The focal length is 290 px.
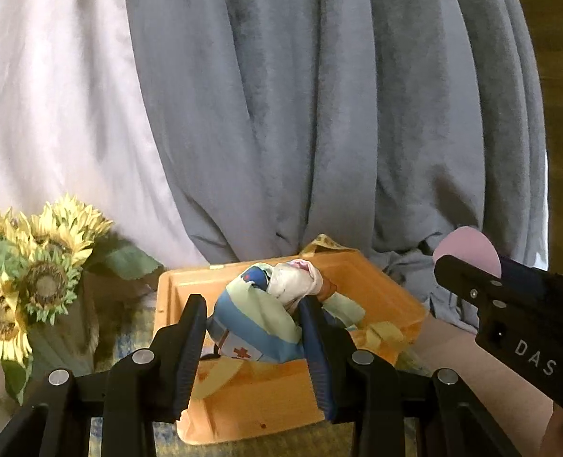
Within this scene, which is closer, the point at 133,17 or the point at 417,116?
the point at 133,17

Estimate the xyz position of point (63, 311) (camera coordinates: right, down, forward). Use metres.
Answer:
(-0.190, 0.074, 0.197)

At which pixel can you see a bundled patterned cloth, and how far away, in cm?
(265, 314), 11.4 cm

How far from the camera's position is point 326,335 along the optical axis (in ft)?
0.29

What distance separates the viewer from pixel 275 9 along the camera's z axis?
31.1 centimetres

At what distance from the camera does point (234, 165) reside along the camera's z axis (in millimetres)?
376

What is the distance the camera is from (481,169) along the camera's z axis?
0.39 m

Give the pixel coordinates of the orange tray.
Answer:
[256,413]

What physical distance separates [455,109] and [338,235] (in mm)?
280

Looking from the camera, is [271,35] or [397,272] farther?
[397,272]

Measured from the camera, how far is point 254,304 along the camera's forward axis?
0.12 meters

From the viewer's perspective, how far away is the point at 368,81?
36.5 cm

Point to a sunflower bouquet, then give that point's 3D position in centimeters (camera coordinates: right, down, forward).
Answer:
(23, 280), at (-22.9, 4.8, 18.3)

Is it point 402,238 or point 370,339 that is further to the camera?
point 402,238

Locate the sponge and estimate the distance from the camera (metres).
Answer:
[470,248], 0.154 metres

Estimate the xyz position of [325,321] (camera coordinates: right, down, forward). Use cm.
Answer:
(1.5, 3.2, 9.6)

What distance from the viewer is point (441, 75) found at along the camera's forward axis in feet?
1.15

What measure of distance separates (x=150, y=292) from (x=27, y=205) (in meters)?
0.26

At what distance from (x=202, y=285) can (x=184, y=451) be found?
22.2 centimetres

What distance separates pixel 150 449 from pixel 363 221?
46.1 centimetres

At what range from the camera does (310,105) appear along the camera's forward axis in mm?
396
